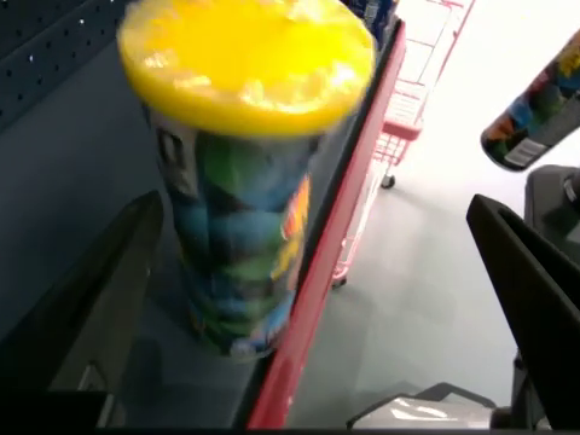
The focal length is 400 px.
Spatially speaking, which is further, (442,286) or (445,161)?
(445,161)

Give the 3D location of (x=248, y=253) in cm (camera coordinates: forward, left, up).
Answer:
(15.5, 1.6, -1.4)

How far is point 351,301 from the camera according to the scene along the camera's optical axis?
4.363 feet

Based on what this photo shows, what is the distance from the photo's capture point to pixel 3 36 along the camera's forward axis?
0.335 metres

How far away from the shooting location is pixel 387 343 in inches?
49.74

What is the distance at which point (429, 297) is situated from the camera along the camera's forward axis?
1.365 meters

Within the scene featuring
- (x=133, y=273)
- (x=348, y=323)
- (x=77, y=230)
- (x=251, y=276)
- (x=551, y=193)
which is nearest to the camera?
(x=133, y=273)

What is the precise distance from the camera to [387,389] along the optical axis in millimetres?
1180

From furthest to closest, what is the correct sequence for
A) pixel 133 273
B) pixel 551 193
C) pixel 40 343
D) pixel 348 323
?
pixel 348 323 → pixel 551 193 → pixel 133 273 → pixel 40 343

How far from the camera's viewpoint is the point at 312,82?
103mm

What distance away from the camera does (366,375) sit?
1.198m

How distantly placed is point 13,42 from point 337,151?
11.91 inches

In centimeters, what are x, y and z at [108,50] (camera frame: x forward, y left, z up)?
(44.6, 20.4, 18.8)

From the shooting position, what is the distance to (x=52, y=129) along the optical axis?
0.366 metres

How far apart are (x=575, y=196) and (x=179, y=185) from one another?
0.525 metres

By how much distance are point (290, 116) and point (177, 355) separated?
0.210 m

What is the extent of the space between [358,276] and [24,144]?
116.9 cm

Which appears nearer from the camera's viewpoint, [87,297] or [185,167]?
[87,297]

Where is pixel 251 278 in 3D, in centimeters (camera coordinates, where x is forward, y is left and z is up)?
(17.3, 1.7, -2.7)

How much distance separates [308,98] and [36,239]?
0.931ft

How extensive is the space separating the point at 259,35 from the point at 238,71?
0.017 meters

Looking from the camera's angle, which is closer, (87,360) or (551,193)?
(87,360)

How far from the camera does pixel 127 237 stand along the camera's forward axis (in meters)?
0.100
